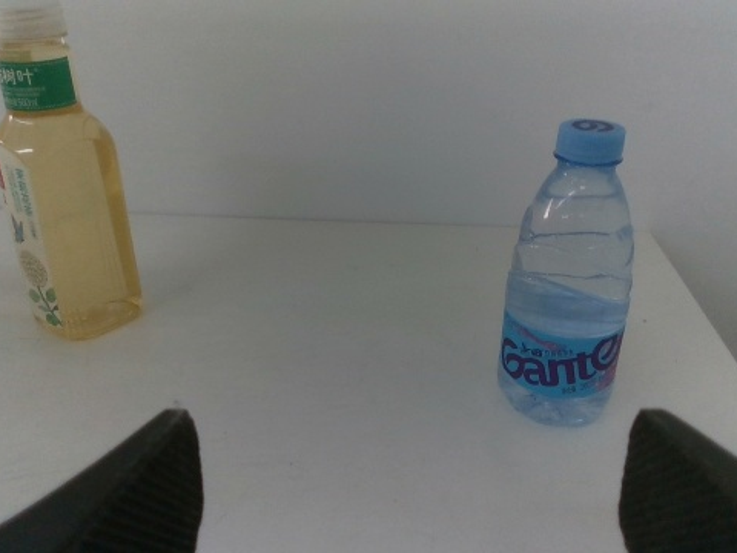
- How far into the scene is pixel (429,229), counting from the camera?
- 0.636 metres
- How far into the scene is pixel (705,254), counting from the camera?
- 0.643 metres
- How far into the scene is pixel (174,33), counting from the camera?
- 0.569 metres
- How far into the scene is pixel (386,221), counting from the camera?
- 0.644 metres
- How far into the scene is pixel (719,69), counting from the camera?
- 0.564 metres
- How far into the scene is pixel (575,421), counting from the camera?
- 0.384 metres
